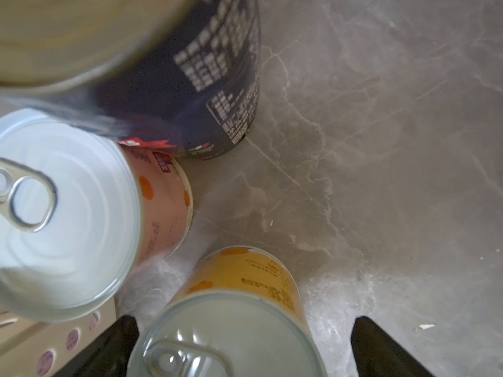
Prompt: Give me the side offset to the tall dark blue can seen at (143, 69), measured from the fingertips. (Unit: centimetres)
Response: 1.9 cm to the left.

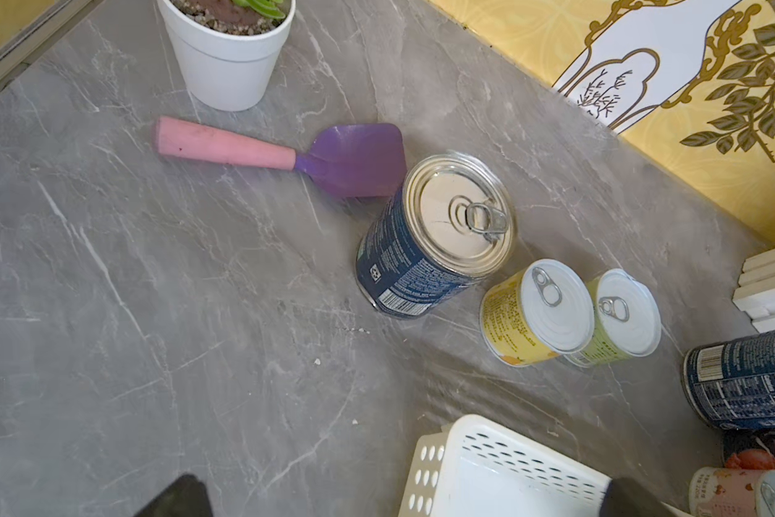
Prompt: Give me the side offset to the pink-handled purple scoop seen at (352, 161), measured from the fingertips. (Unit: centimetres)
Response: 4.1 cm to the left.

